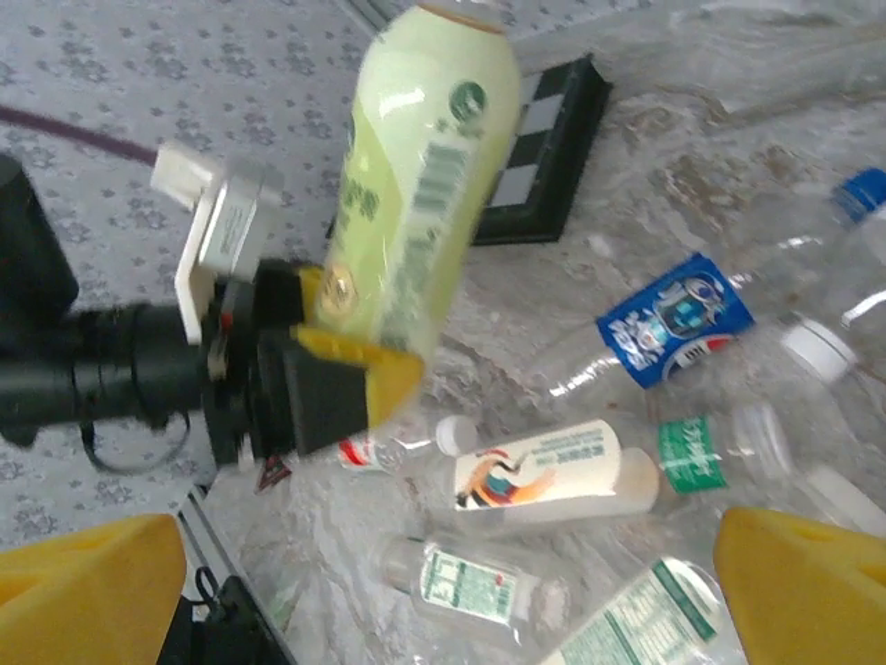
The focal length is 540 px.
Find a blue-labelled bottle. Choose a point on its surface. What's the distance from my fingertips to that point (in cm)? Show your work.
Where the fingertips would meet: at (450, 538), depth ≈ 9.3 cm
Blue-labelled bottle: at (679, 316), depth ≈ 31.9 cm
Ahead = object depth − fingertip depth = 31.9 − 9.3 = 22.6 cm
Right of the fingertips ≈ 13.8 cm
Down from the fingertips ≈ -4.5 cm
Distance = √(ahead² + right² + down²) = √(22.6² + 13.8² + (-4.5)²) = 26.9 cm
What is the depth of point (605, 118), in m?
0.515
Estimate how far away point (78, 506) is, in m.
0.694
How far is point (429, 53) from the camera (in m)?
0.180
